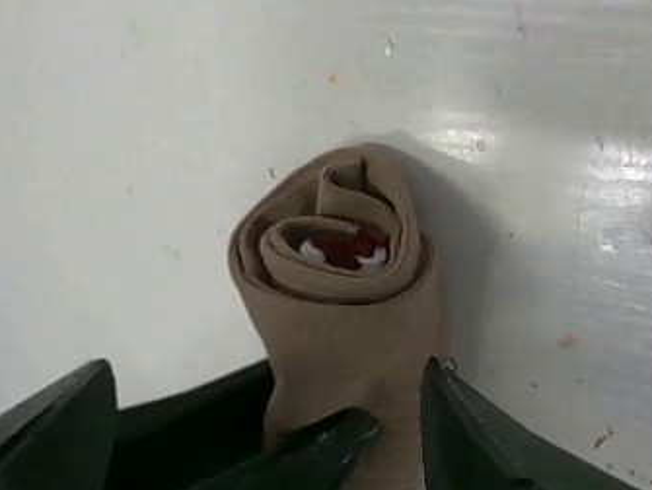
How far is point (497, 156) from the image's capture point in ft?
0.61

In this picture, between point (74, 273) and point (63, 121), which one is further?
point (74, 273)

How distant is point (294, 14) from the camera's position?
0.696 ft

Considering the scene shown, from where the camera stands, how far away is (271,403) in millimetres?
204

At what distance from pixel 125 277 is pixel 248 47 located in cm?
14.7

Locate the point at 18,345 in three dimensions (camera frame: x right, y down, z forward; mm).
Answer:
(-194, 63, 470)

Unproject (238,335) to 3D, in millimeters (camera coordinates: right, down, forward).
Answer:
(-34, 35, 293)

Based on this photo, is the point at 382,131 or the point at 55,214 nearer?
the point at 382,131

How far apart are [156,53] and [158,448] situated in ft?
0.43

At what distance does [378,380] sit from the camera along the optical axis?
0.20 m

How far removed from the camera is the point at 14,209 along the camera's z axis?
0.39m

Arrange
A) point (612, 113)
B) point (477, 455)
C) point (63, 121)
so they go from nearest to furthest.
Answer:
point (477, 455)
point (612, 113)
point (63, 121)

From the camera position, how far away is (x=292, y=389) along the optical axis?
7.73 inches

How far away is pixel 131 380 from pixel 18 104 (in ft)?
0.47

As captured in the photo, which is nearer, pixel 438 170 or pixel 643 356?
pixel 643 356

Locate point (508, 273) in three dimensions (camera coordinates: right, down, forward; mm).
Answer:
(46, 7, 195)

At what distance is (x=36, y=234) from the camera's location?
15.27 inches

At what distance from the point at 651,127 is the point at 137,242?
0.712 feet

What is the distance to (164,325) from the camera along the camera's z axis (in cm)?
33.1

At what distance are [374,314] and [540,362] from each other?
0.05m

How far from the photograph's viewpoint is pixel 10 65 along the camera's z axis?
1.101 ft

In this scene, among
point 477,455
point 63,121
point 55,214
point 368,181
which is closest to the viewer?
point 477,455

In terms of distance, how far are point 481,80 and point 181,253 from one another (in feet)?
0.51
